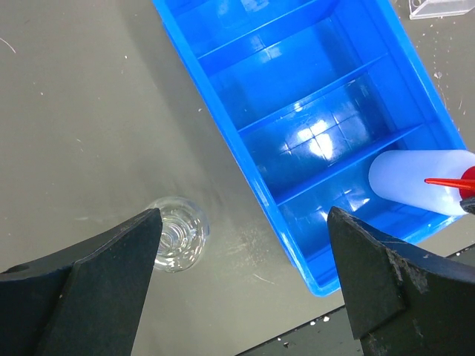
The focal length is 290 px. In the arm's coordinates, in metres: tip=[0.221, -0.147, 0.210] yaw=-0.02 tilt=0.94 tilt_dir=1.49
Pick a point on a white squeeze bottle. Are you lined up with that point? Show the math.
White squeeze bottle: at (401, 174)
Spot straight below the gripper: (232, 206)
Offset right in the picture ≈ 0.158 m
Offset up in the picture ≈ 0.031 m
Picture right, in the arm's axes = (cos(yaw), sin(yaw)) = (cos(-0.02), sin(-0.02)) = (1.000, -0.020)
Picture up, in the arm's axes = (-sin(yaw), cos(yaw)) = (0.020, 1.000)
Move = offset right × picture right + offset up × picture up = 0.158 × (1.000, -0.020) + 0.031 × (0.020, 1.000) = (0.159, 0.028) m
New position = tip + move = (0.221, -0.147) + (0.159, 0.028) = (0.380, -0.119) m
Distance to move = √(0.159² + 0.028²) = 0.161 m
Lined up (within 0.02 m)? 0.161 ≥ 0.02, so no
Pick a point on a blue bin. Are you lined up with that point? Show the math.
Blue bin: at (277, 74)
Spot straight below the gripper: (232, 206)
Offset right in the picture ≈ 0.054 m
Offset up in the picture ≈ 0.157 m
Picture right, in the arm's axes = (cos(yaw), sin(yaw)) = (cos(-0.02), sin(-0.02)) = (1.000, -0.020)
Picture up, in the arm's axes = (-sin(yaw), cos(yaw)) = (0.020, 1.000)
Move = offset right × picture right + offset up × picture up = 0.054 × (1.000, -0.020) + 0.157 × (0.020, 1.000) = (0.057, 0.156) m
New position = tip + move = (0.221, -0.147) + (0.057, 0.156) = (0.278, 0.009) m
Distance to move = √(0.057² + 0.156²) = 0.166 m
Lined up (within 0.02 m)? 0.166 ≥ 0.02, so no
